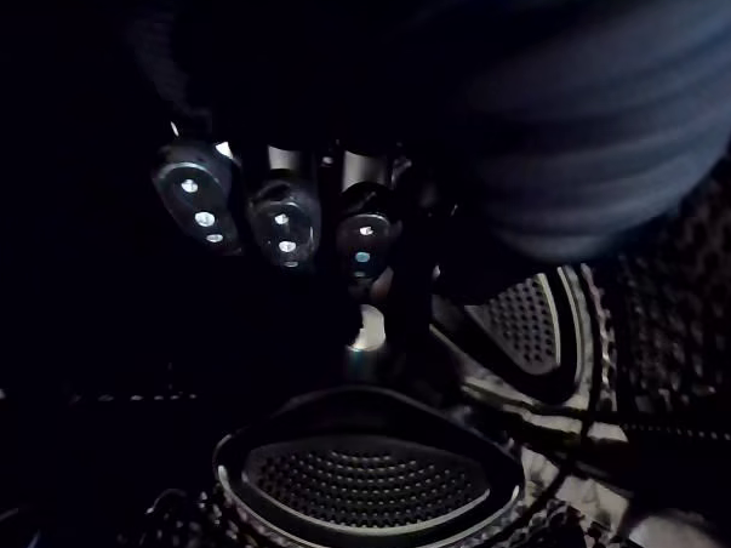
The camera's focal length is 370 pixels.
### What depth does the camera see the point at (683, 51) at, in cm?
5.3cm

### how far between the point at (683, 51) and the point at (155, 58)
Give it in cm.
9.5cm

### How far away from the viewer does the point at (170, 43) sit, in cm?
7.6cm

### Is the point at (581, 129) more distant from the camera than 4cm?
yes

